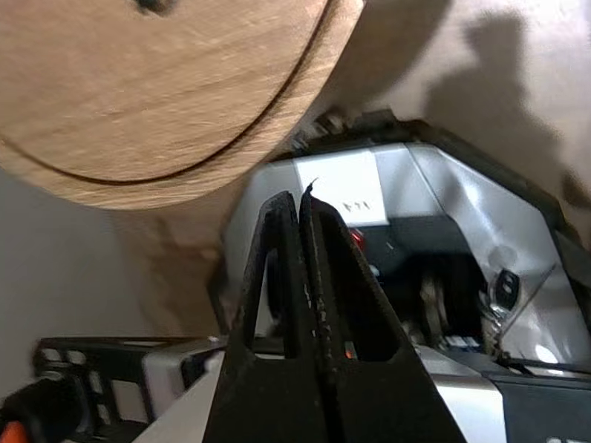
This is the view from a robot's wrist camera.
Report the depth value at point (36,119). Answer: 0.325 meters
Report the depth value at point (383,194). Answer: 0.628 meters
Report the depth value at point (52,378). Answer: 0.600 meters
